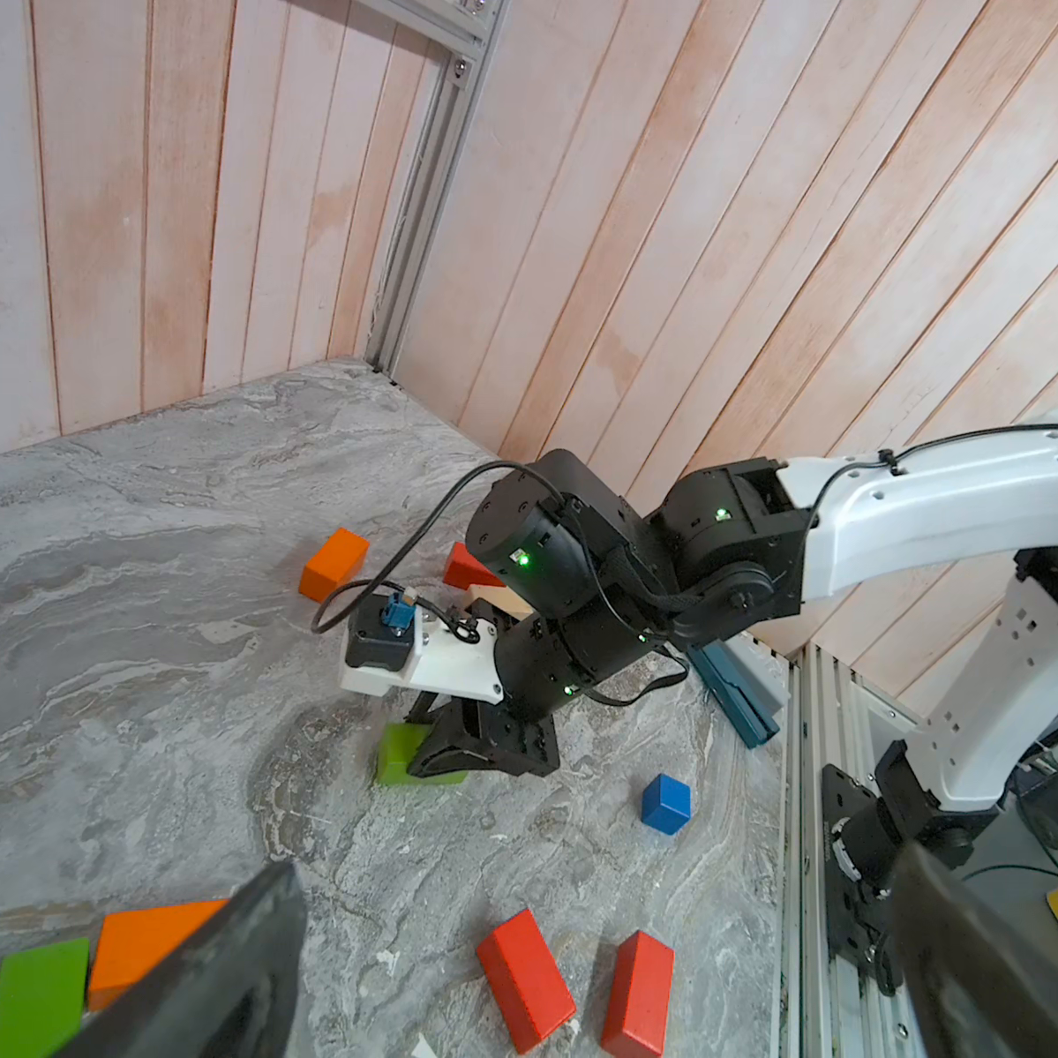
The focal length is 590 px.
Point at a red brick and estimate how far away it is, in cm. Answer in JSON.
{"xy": [520, 967], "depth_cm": 34.7}
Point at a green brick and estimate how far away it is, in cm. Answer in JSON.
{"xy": [43, 975], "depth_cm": 25.3}
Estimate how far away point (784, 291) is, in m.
0.685
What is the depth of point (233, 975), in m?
0.076
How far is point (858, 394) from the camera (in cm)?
71.0
